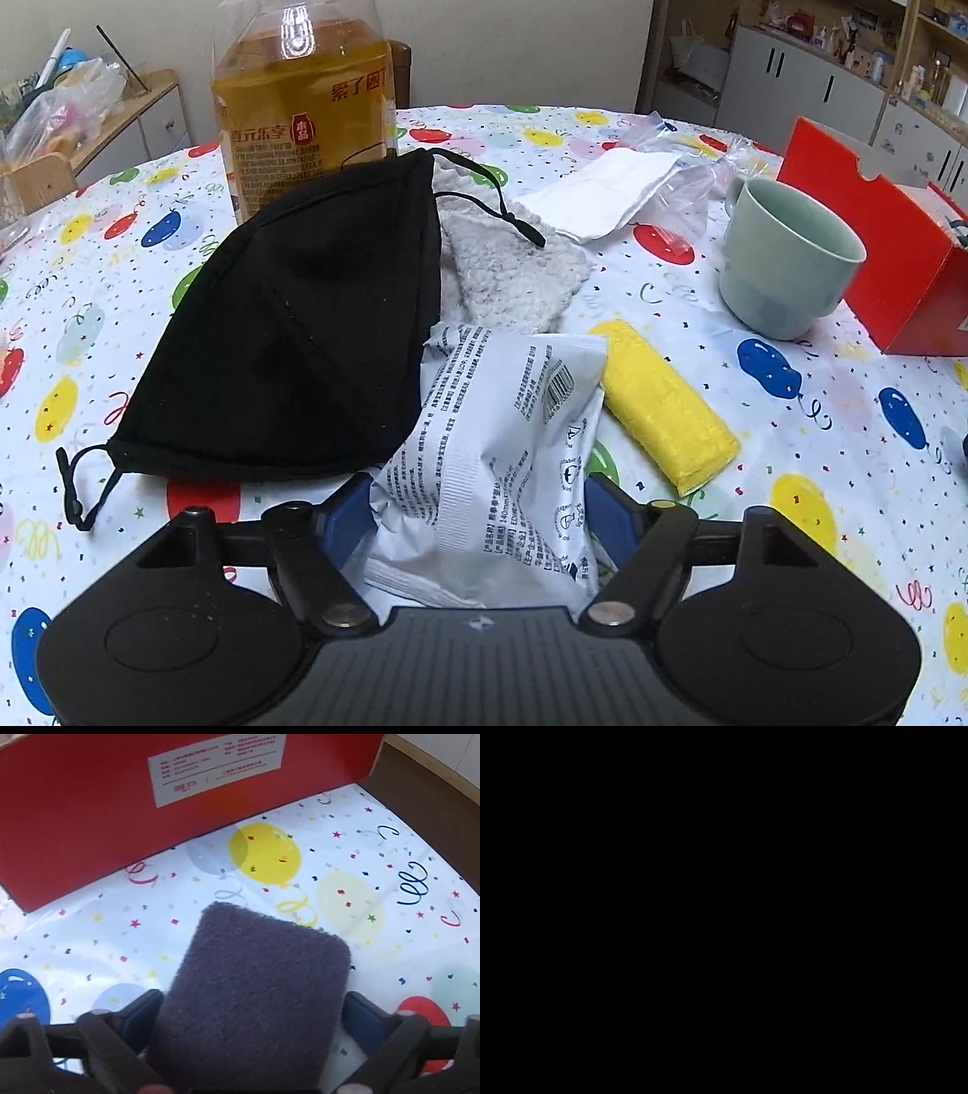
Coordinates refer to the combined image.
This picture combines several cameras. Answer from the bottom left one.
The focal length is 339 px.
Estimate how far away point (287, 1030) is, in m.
0.12
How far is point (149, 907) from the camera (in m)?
0.18
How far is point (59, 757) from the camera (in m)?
0.11
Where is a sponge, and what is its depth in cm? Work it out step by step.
Position in the image: (260, 998)
Opposite edges: (170, 985), (332, 1033)
Size in pixels = √((332 - 170)² + (1033 - 985)²) = 169 px
Actual size ≈ 6.2 cm
Depth = focal length · actual size / size in pixels = 339 · 6.2 / 169 = 12.4 cm
